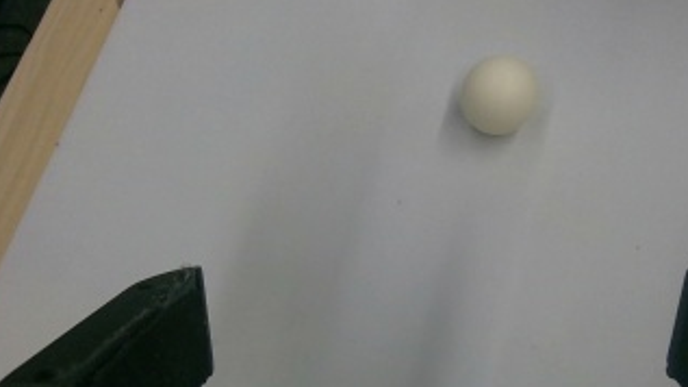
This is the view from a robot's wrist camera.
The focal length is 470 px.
gripper opening for the white ball ... 39 mm
